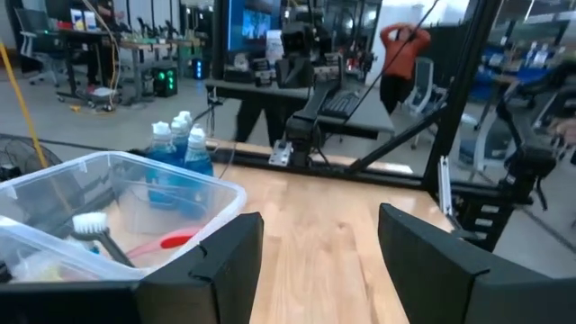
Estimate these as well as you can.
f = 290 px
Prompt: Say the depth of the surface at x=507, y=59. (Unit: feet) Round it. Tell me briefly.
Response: The depth is 13 ft.

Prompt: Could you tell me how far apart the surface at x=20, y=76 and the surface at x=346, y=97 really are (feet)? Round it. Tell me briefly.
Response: roughly 19 ft

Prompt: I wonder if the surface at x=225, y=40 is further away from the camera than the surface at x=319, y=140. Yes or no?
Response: Yes.

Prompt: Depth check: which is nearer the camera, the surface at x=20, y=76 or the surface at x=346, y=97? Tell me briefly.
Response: The surface at x=346, y=97.

